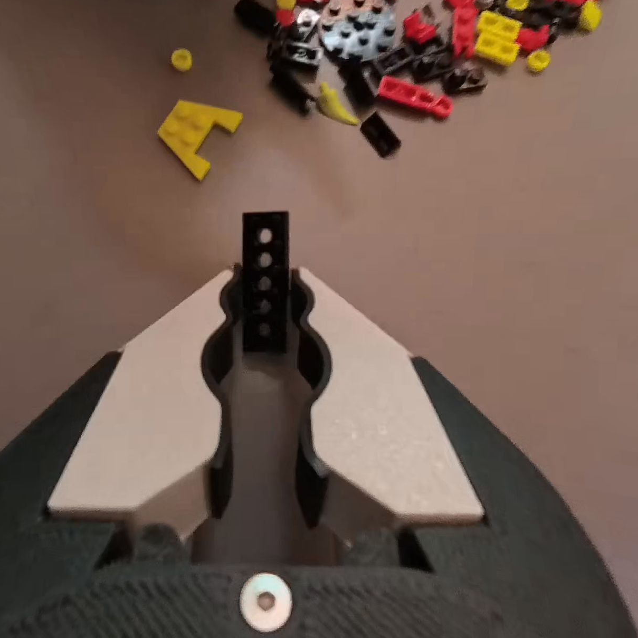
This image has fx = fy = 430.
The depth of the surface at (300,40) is 17.1 cm.
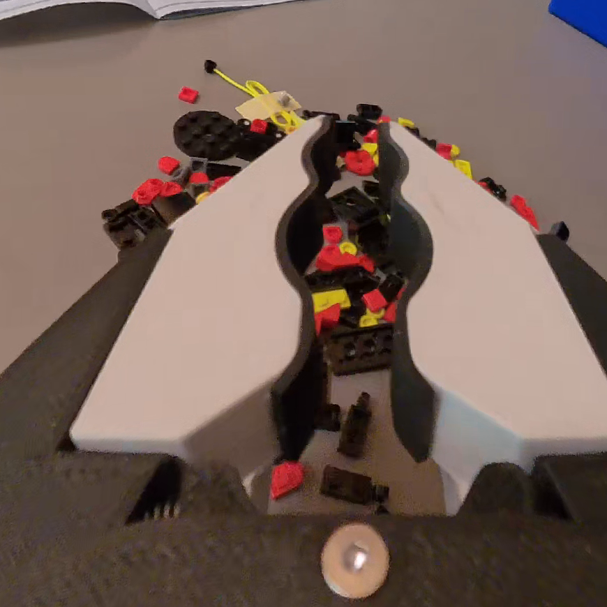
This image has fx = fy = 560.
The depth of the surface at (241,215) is 9.9 cm.
